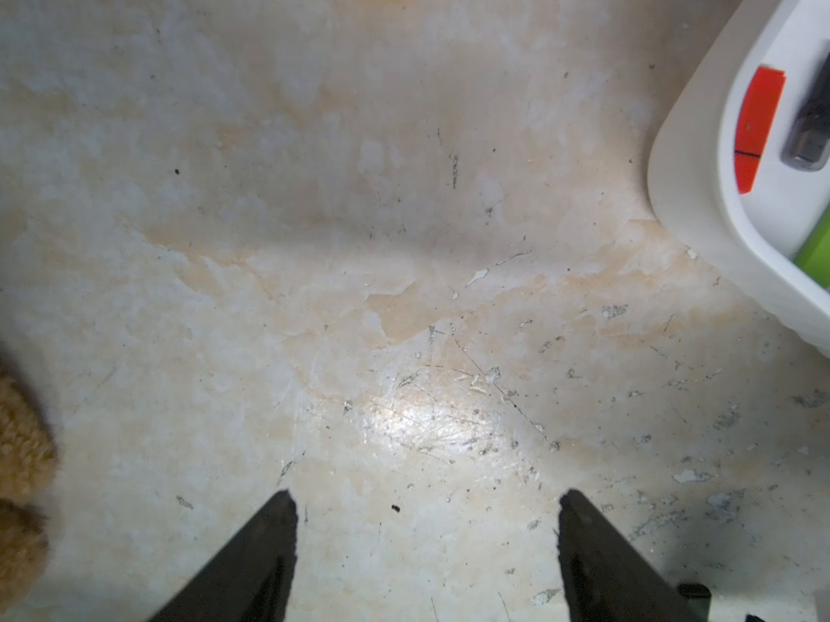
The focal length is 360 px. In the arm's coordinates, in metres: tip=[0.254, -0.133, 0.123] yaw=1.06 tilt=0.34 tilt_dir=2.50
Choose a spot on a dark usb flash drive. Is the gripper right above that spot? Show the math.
Dark usb flash drive: at (829, 102)
Going straight down, the gripper lands at: (433, 371)
Offset right in the picture ≈ 0.201 m
Offset up in the picture ≈ 0.133 m
Picture right, in the arm's axes = (cos(yaw), sin(yaw)) = (cos(1.06), sin(1.06)) = (0.489, 0.872)
Picture up, in the arm's axes = (-sin(yaw), cos(yaw)) = (-0.872, 0.489)
Move = offset right * picture right + offset up * picture up = 0.201 * (0.489, 0.872) + 0.133 * (-0.872, 0.489) = (-0.018, 0.240) m
Goal = tip + move = (0.254, -0.133) + (-0.018, 0.240) = (0.236, 0.107) m
Distance to move = sqrt((-0.018)^2 + 0.240^2) = 0.241 m
Lined up (within 0.02 m)? 0.241 >= 0.02, so no
